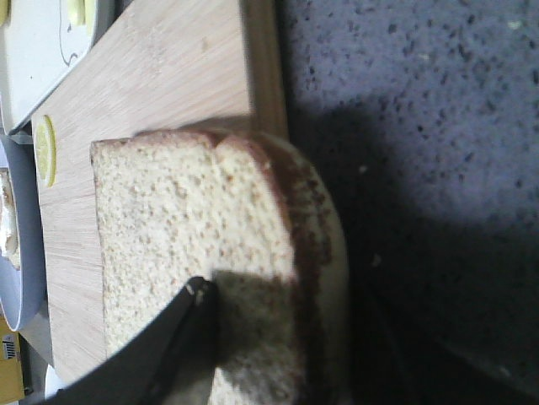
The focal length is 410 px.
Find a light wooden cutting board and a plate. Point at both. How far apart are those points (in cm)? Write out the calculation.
Light wooden cutting board: pixel (177, 63), depth ≈ 17.1 cm
Plate: pixel (21, 286), depth ≈ 41.4 cm
Offset across the image ≈ 25.2 cm
Depth offset = 41.4 − 17.1 = 24.3 cm
Distance = √(offset across the image² + depth offset²) = √(25.2² + 24.3²) = 35.0 cm
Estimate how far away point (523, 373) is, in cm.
9.4
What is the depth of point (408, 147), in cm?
11.2
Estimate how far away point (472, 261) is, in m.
0.101
